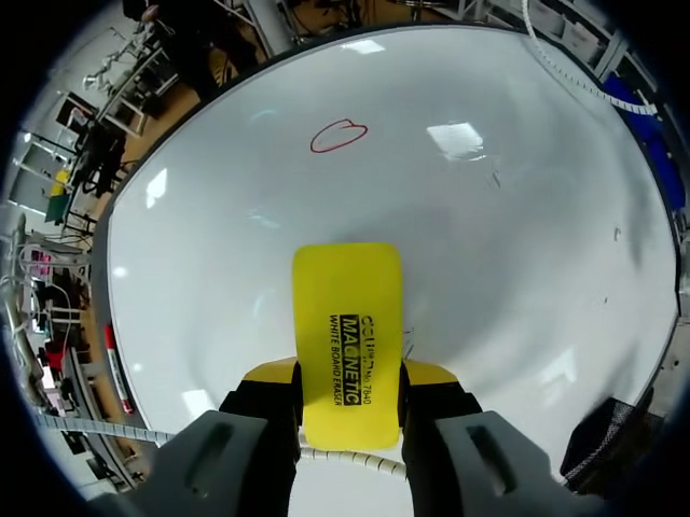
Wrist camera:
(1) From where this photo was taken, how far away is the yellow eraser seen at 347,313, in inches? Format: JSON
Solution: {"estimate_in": 3.5}
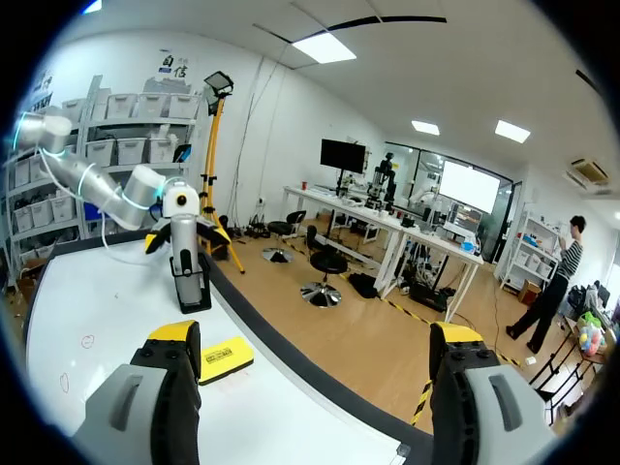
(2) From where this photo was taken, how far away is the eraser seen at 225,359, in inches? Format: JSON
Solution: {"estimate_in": 9.9}
